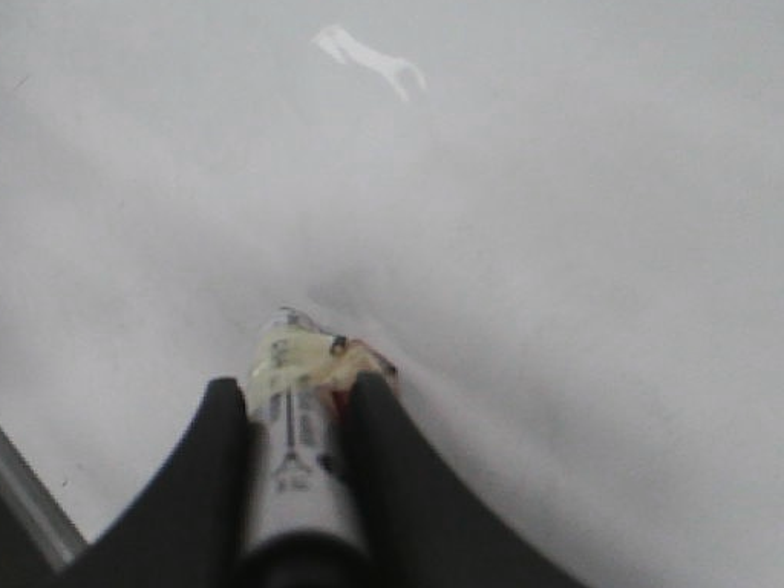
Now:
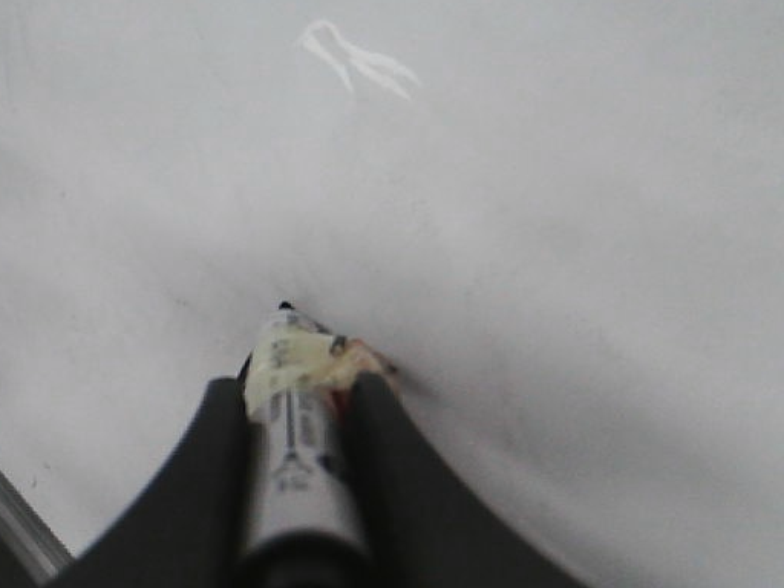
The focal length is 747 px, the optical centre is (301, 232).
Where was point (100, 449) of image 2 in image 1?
[135, 455]
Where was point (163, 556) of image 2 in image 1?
on the gripper
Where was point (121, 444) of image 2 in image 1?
[158, 453]
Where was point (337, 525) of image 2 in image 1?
on the gripper
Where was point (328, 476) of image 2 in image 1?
on the gripper
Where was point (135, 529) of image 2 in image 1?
on the gripper
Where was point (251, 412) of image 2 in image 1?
on the gripper
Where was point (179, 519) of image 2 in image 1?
on the gripper
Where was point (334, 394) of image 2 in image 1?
on the gripper
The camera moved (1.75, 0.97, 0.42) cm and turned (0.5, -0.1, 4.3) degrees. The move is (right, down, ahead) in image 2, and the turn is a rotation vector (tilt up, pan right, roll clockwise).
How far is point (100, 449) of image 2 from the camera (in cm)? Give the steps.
Same point in image 1: (135, 455)
Lens distortion: small
Without the rotation = (135, 455) rotated by (-0.5, 0.1, -4.3) degrees = (153, 474)
Shift in x = 153 − 100 = 53 px
Pixels from centre = 153 − 301 = -148 px
Depth = (focal length × move right − pixels from centre × move ahead) ÷ shift = (747 × 1.75 − (-148) × 0.42) ÷ 53 = (1307.25 − (-62.16)) ÷ 53 = 1369.41 ÷ 53 = 25.8 cm
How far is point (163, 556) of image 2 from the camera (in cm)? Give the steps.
Same point in image 1: it moves with the camera, so can't triangulate
Depth by eye ≈ 7.0 cm
